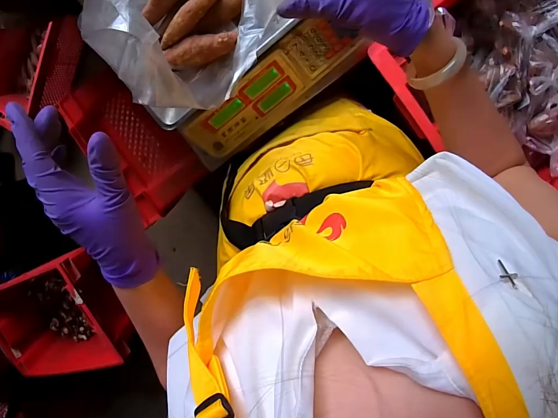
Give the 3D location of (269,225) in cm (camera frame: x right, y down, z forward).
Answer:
(-0.9, 1.6, 35.5)

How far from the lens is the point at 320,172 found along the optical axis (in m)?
0.37

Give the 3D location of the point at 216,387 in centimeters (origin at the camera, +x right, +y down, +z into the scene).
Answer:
(-3.3, 11.4, 19.8)

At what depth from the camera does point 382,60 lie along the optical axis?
488 millimetres

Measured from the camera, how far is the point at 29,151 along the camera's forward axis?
0.696ft

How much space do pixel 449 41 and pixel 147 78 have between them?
27.8cm

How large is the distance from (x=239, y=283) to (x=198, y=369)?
0.231 ft

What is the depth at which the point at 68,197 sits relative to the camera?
0.23 m

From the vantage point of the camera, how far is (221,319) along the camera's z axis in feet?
0.78

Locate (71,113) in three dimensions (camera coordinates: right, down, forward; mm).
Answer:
(-544, -247, 784)

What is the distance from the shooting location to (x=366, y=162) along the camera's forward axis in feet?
1.21

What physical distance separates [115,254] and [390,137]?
336mm

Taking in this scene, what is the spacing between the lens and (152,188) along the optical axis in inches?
33.67

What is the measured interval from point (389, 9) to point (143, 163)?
2.510 ft

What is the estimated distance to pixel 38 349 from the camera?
4.106 feet

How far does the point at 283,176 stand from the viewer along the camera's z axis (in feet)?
1.22
